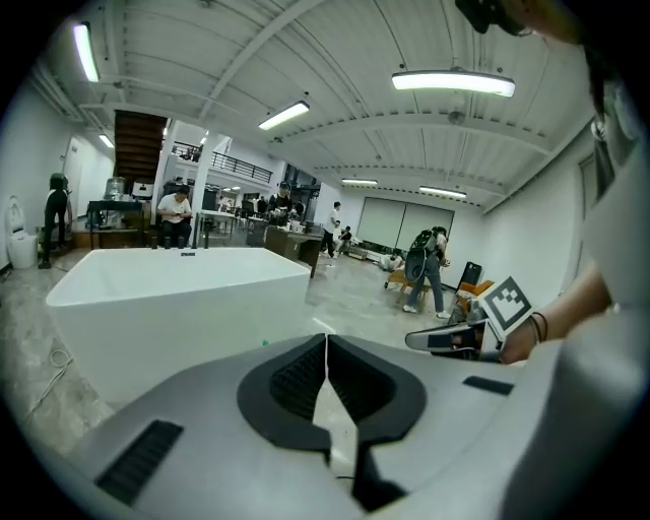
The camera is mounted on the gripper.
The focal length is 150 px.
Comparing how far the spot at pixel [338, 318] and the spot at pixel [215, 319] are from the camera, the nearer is the spot at pixel [215, 319].
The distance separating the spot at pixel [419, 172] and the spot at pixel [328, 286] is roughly 12.1 feet.
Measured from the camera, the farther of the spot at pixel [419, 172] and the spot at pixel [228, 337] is the spot at pixel [419, 172].
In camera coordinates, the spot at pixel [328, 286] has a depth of 8.2 feet.
